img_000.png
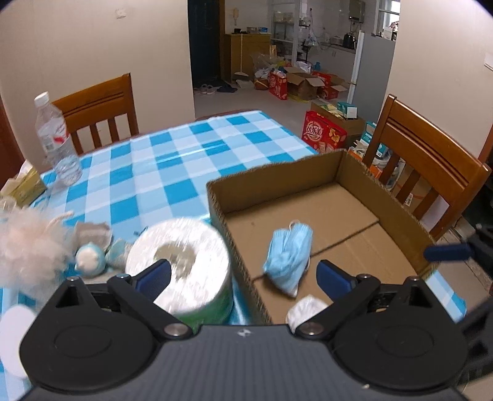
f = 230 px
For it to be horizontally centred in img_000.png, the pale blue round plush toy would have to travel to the right.
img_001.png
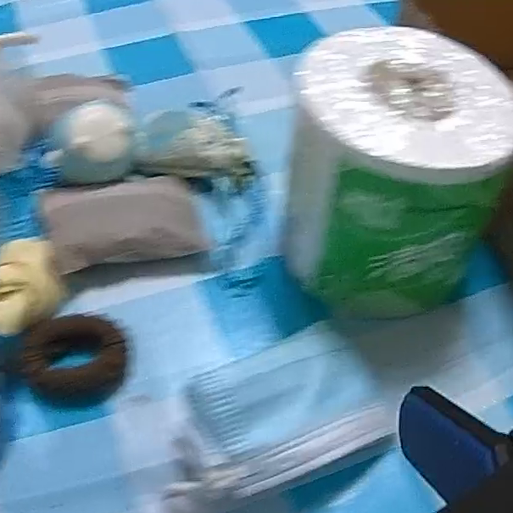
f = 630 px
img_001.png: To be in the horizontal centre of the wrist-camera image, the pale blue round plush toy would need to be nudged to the right.
